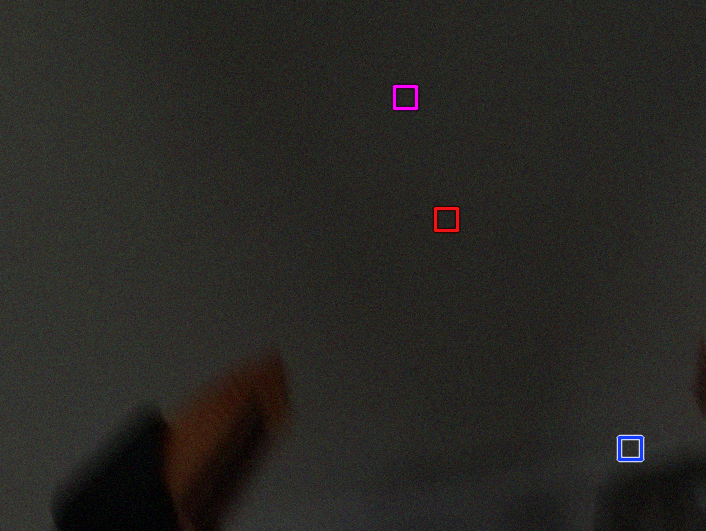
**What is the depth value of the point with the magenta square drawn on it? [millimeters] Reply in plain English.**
The camera is separated from the point with the magenta square drawn on it by 213 millimeters.

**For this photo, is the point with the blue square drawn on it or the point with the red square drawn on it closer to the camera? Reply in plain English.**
The nearer to the camera, of the point with the blue square drawn on it and the point with the red square drawn on it, is the point with the red square drawn on it.

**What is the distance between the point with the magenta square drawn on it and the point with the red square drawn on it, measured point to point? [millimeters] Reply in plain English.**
The real-world distance between the point with the magenta square drawn on it and the point with the red square drawn on it is approximately 62 millimeters.

